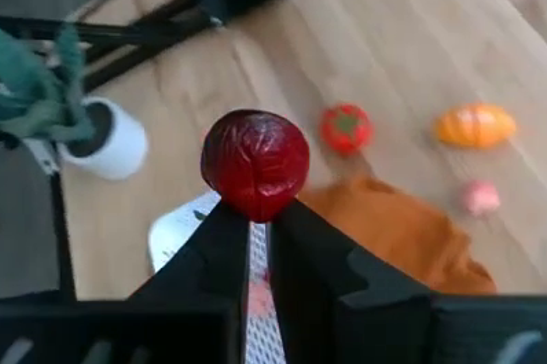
Ignore everything else; how wide is the dark red round fruit at (254,153), in inches?
approx. 0.9in

Is it the dark red round fruit at (254,153) or the red tomato at (345,125) that's closer to the camera?
the dark red round fruit

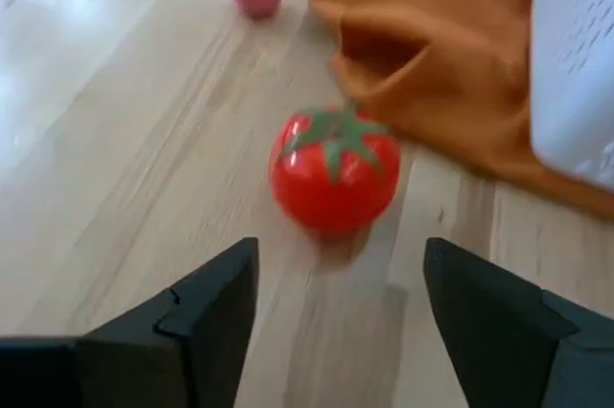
Ignore everything else; how wide is the red toy tomato, in inches?
approx. 2.0in

Is it the orange cloth or the red toy tomato that's closer to the camera?
the red toy tomato

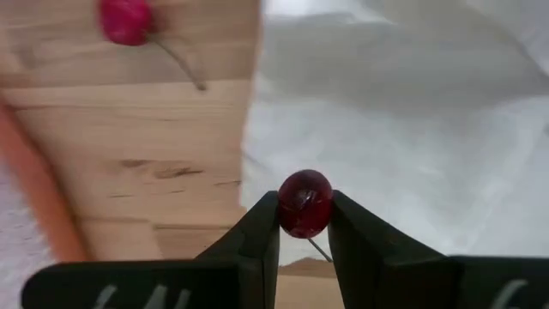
Ignore everything else; how wide is the red cherry at (305,193), in inches?
approx. 0.7in

Is it the white cloth at (401,106) or the red cherry at (305,193) that's closer to the camera?
the red cherry

